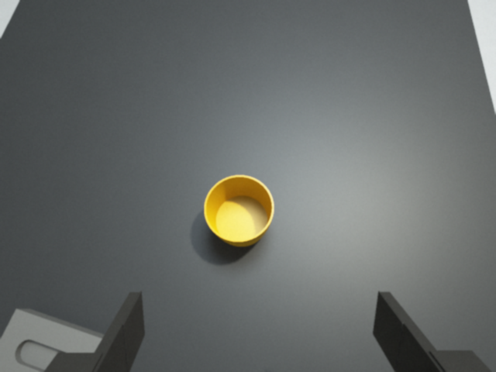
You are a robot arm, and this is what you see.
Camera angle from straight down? 22 degrees
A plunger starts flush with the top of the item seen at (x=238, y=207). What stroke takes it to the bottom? 3.6 cm
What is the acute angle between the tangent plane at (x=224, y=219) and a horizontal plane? 0 degrees
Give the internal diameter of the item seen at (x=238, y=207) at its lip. 5.3 cm
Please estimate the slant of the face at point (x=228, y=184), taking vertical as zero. 4 degrees
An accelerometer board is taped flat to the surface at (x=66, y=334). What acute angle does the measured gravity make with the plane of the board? 90 degrees
